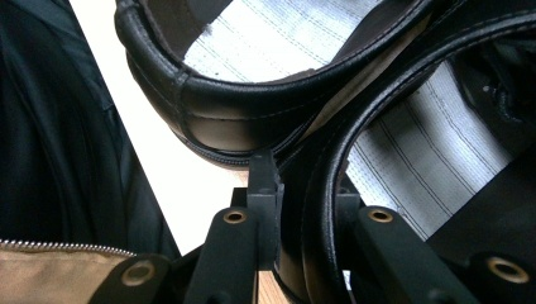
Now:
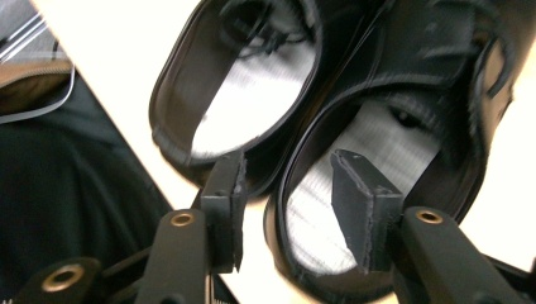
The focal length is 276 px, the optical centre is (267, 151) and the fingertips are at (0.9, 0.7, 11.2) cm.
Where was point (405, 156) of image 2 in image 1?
[459, 159]
